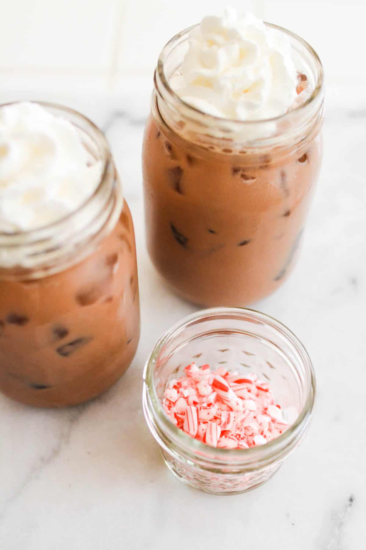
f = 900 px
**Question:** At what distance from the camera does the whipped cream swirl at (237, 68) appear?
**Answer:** 36.6 centimeters

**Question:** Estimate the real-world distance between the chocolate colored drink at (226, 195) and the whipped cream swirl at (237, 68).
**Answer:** 5.2 centimeters

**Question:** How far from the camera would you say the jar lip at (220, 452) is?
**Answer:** 34.5 centimeters

